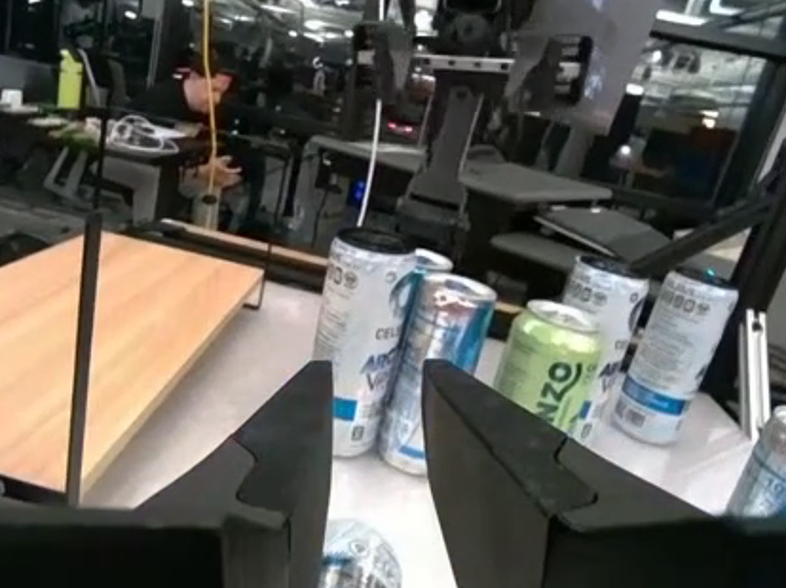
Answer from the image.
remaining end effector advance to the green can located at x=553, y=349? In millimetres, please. 290 mm more.
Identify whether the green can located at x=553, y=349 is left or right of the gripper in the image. Right, no doubt.
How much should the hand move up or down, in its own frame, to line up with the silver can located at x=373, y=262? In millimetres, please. Go 66 mm down.
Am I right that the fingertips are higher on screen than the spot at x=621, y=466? Yes.
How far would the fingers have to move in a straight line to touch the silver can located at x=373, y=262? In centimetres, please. Looks like 27.4 cm.
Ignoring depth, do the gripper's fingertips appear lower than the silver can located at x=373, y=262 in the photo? Yes.
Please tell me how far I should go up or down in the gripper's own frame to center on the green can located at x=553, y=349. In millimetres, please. Go 139 mm down.
